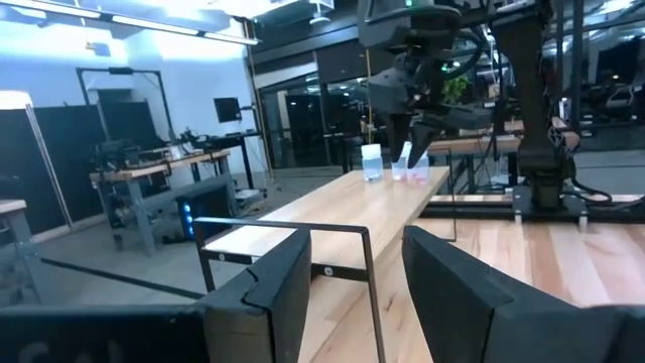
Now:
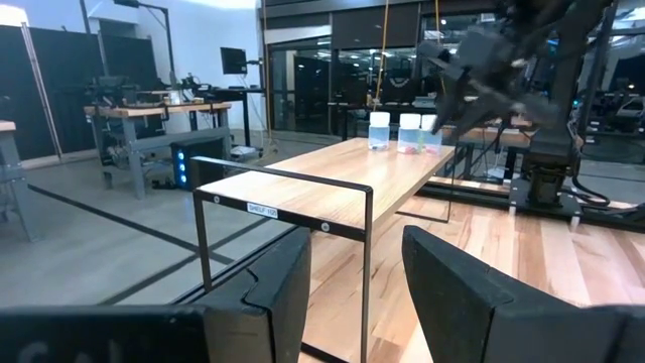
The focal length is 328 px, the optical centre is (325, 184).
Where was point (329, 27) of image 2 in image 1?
[314, 64]
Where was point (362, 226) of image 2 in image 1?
[363, 266]
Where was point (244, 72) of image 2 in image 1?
[239, 118]
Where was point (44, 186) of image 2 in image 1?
[57, 257]
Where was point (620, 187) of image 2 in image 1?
[629, 174]
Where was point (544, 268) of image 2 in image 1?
[559, 275]
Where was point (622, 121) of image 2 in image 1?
[614, 111]
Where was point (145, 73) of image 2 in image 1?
[145, 133]
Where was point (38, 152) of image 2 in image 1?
[49, 224]
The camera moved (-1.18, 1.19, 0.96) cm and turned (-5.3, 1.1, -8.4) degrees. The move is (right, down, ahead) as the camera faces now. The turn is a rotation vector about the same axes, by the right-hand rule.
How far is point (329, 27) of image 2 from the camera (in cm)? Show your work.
Match in image 1: (314, 64)
Lens distortion: small
With the camera's turn undone = (314, 64) rotated by (5.3, -1.1, 8.4) degrees = (328, 28)
Shift in x = 328 - 329 = -1 px, too small to triangulate
Depth: about 450.1 cm
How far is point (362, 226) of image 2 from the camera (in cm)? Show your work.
Match in image 1: (363, 266)
Lens distortion: small
With the camera's turn undone = (363, 266) rotated by (5.3, -1.1, 8.4) degrees = (346, 238)
Shift in x = 346 - 362 = -16 px
Pixels from centre = 346 - 325 = 21 px
Depth = (focal length * move right - pixels from centre * move ahead) / shift = (328 * (-1.18) - 21 * 0.96) / (-16) = (-387.04 - 20.16) / (-16) = -407.2 / (-16) = 25.4 cm
